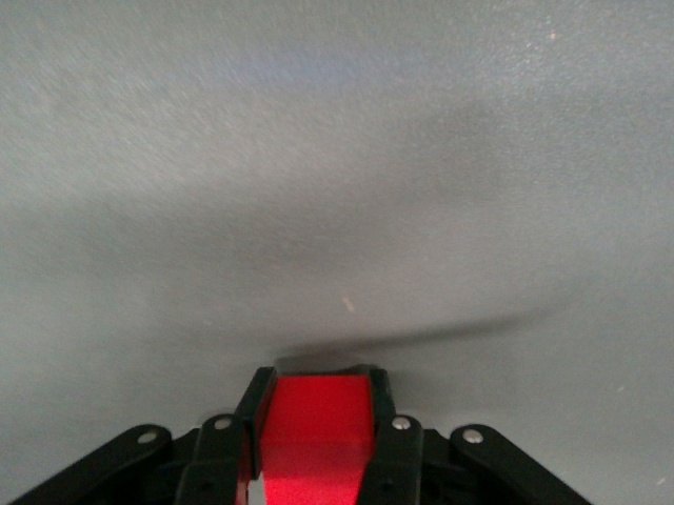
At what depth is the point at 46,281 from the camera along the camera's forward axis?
0.140m

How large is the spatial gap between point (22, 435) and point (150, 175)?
0.119 m

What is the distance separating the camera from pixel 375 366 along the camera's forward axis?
15.0 centimetres

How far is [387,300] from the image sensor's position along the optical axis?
0.464 feet

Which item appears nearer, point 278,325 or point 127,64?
point 127,64

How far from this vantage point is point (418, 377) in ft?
0.493

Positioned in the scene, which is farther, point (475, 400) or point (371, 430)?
point (475, 400)

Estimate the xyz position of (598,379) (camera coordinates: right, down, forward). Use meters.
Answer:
(0.096, 0.046, 0.149)

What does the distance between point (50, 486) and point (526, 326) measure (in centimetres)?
14.4

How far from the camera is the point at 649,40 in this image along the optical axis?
0.118 m

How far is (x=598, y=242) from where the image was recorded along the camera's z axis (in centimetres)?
13.5

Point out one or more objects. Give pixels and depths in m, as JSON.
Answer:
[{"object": "red cube", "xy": [314, 429], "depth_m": 0.125}]

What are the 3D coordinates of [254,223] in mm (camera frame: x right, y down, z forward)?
(-28, -10, 134)

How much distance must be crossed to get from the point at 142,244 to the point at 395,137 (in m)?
0.090

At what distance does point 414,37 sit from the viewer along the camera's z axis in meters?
0.118

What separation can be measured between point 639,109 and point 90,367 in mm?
205

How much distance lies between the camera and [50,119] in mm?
125
